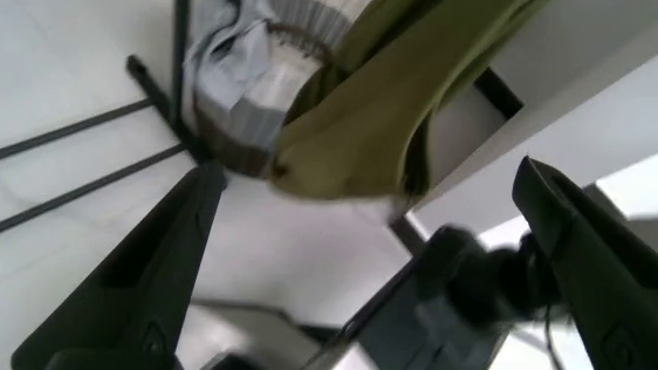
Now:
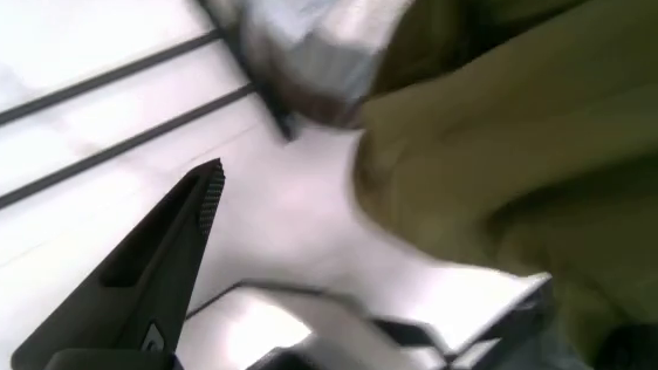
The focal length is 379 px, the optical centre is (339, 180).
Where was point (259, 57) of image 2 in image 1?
[194, 120]
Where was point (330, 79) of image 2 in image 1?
[255, 136]
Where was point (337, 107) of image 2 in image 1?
[262, 158]
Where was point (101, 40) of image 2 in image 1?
[39, 105]
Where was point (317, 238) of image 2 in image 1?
[248, 274]
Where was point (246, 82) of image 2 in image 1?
[178, 142]
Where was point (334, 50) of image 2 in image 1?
[259, 114]
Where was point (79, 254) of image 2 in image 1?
[12, 306]
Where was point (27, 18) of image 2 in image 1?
out of view
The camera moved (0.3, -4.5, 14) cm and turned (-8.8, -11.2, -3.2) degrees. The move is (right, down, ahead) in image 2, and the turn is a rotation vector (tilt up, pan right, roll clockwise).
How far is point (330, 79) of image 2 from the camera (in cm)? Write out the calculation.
Match in image 1: (255, 136)
Lens distortion: small
Corrected for the turn = (255, 136) rotated by (8.8, 11.2, 3.2) degrees = (333, 74)
Parallax in y = 74 − 79 = -5 px, too small to triangulate
Estimated depth ≈ 61.8 cm
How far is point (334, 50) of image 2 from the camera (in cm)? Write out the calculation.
Match in image 1: (259, 114)
Lens distortion: small
Corrected for the turn = (259, 114) rotated by (8.8, 11.2, 3.2) degrees = (338, 51)
Parallax in x = 338 − 334 = 4 px, too small to triangulate
Estimated depth ≈ 54.4 cm
